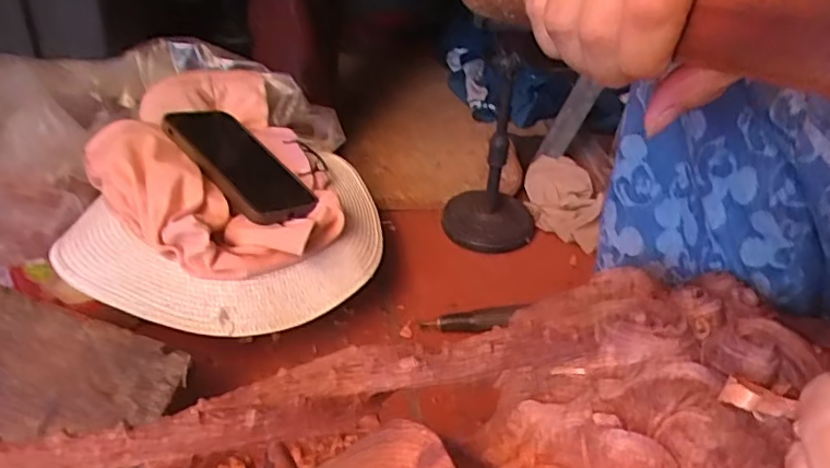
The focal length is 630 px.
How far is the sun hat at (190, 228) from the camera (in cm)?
61.0
